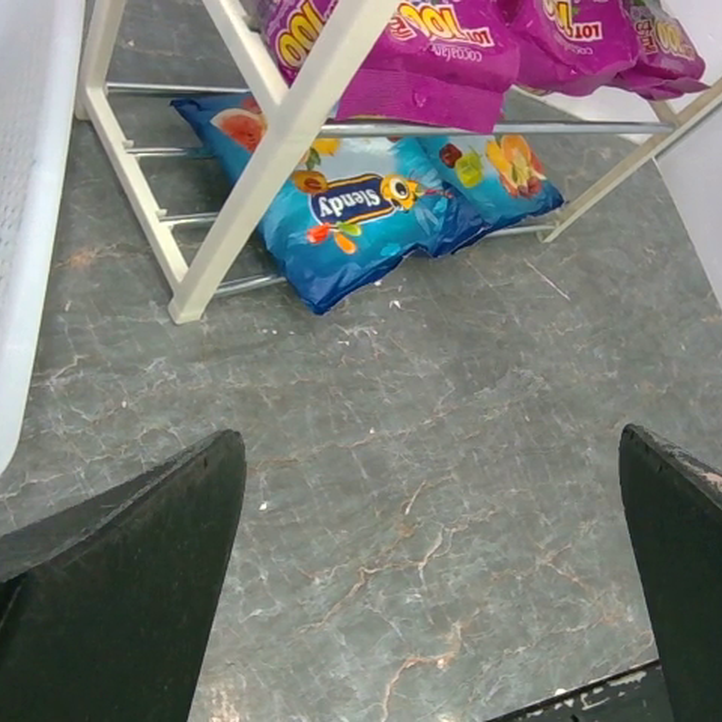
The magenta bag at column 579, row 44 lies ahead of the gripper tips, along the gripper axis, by 35.4 cm.
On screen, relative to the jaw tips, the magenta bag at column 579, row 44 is higher.
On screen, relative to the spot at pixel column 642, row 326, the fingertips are lower.
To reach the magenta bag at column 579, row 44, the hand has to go right.
